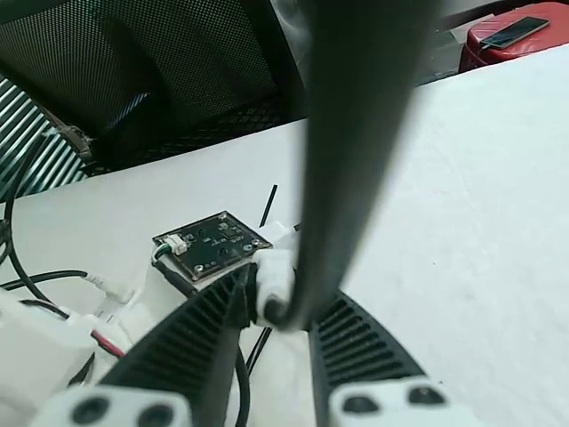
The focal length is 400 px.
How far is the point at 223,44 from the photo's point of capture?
58.7 cm

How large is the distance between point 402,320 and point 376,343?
15.9 cm

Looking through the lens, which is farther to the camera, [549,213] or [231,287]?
[549,213]

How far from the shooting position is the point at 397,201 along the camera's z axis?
1.006 feet

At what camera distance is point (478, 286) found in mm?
243

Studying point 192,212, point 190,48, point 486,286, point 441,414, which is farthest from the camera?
point 190,48

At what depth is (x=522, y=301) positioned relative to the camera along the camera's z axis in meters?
0.23

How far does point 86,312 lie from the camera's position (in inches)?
12.40

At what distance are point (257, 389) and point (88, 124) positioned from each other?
0.64 meters

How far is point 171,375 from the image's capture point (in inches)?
3.32

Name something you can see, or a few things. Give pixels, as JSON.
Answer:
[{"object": "plug", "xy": [271, 272]}]

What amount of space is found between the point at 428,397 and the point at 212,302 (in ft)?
0.19

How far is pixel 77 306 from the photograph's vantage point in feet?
1.06

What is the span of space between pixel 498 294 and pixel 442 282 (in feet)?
0.10

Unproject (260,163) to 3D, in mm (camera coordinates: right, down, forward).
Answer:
(-31, -49, 390)

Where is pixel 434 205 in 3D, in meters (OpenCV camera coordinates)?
(0.105, -0.006, 0.295)

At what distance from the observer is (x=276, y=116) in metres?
0.66

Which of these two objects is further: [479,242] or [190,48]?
[190,48]
